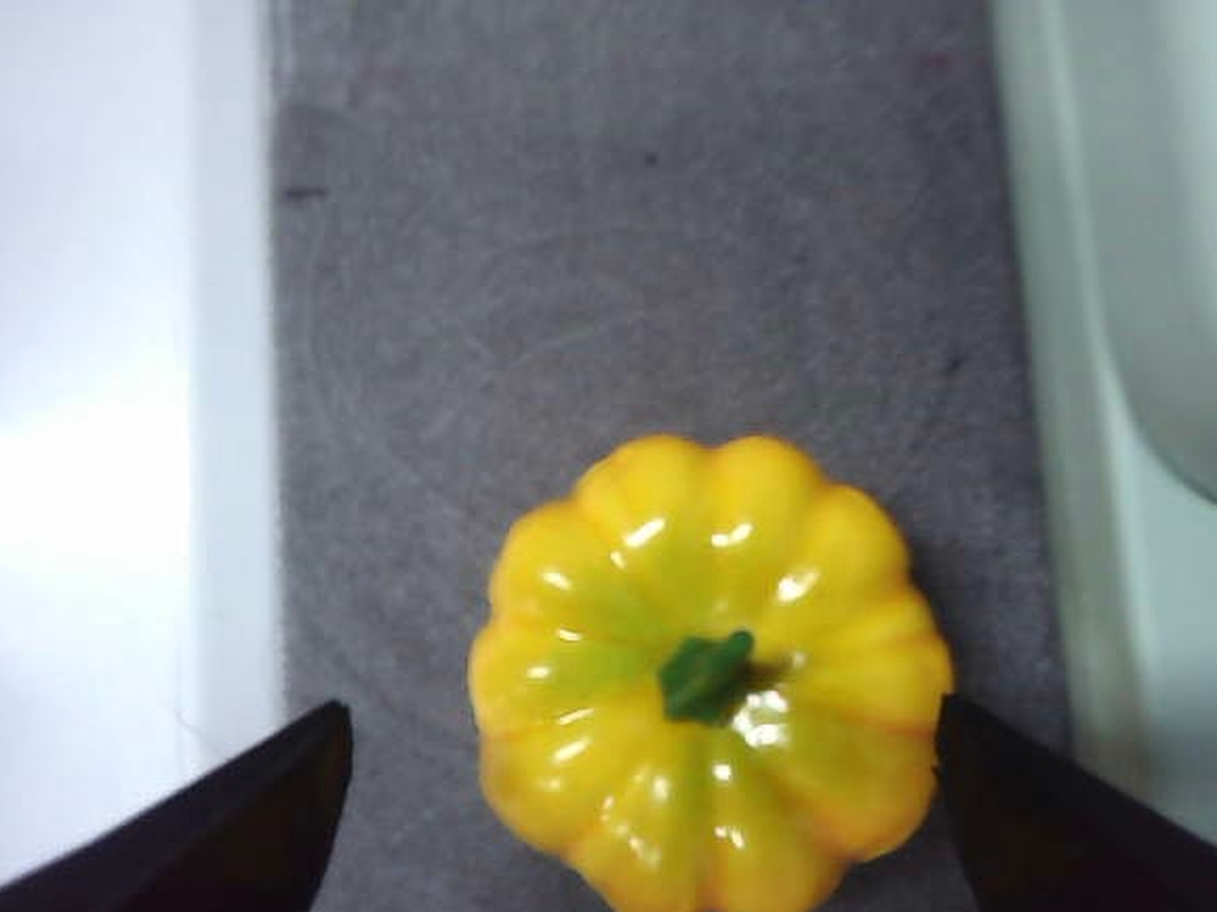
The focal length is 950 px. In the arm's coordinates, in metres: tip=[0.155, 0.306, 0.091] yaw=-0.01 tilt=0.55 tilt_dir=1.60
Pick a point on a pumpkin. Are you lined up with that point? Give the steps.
Pumpkin: at (796, 611)
Spot straight below the gripper: (652, 724)
Gap right in the image ≈ 0.022 m
Gap up in the image ≈ 0.017 m
Image right, in the arm's axes = (cos(yaw), sin(yaw)) = (cos(-0.01), sin(-0.01)) = (1.000, -0.010)
Image up, in the arm's axes = (-sin(yaw), cos(yaw)) = (0.010, 1.000)
Move = gap right * image right + gap up * image up = 0.022 * (1.000, -0.010) + 0.017 * (0.010, 1.000) = (0.022, 0.017) m
New position = tip + move = (0.155, 0.306) + (0.022, 0.017) = (0.177, 0.323) m
Distance to move = sqrt(0.022^2 + 0.017^2) = 0.028 m
Lined up (within 0.02 m)? 0.028 >= 0.02, so no
